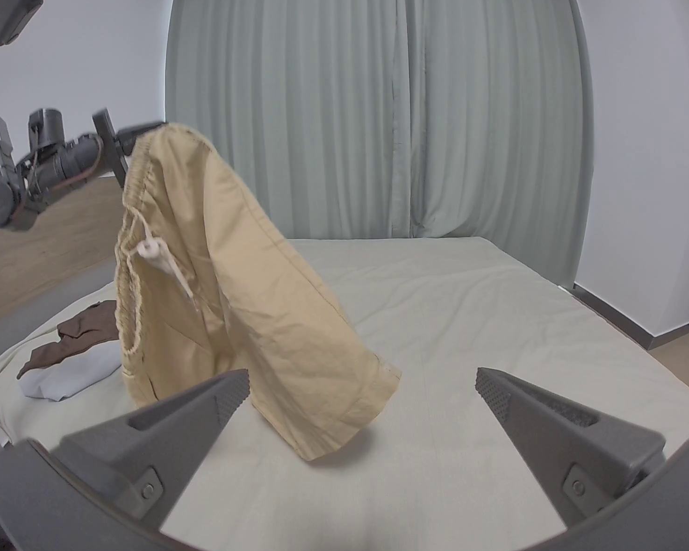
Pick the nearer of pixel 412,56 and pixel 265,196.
pixel 412,56
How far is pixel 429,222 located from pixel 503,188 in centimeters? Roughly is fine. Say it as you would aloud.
fifty-one centimetres
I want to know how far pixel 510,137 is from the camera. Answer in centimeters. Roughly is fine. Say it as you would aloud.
one hundred nine centimetres
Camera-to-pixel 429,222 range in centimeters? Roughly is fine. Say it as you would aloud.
one hundred thirty-eight centimetres
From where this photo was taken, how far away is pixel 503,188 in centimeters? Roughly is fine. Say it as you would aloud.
one hundred twenty-one centimetres
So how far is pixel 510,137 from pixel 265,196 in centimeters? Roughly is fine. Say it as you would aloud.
one hundred fifty-five centimetres
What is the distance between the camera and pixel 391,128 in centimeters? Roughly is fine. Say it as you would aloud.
one hundred twenty centimetres
